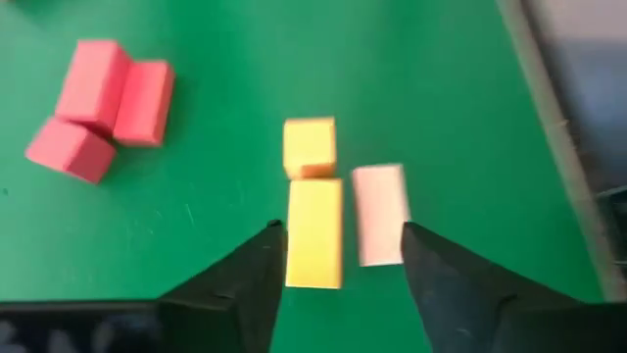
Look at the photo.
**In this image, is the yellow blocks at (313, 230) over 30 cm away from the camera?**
no

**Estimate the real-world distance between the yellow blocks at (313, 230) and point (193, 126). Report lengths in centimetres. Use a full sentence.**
The distance from the yellow blocks at (313, 230) to point (193, 126) is 12.2 cm.

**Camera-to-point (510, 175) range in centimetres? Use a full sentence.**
The camera sees point (510, 175) at a depth of 20.9 cm.

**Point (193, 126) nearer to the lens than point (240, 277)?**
no

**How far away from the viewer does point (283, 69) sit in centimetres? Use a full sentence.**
The image puts point (283, 69) at a depth of 24.0 cm.

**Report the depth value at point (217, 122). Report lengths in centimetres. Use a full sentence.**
Measured from the camera, point (217, 122) is 22.7 cm away.

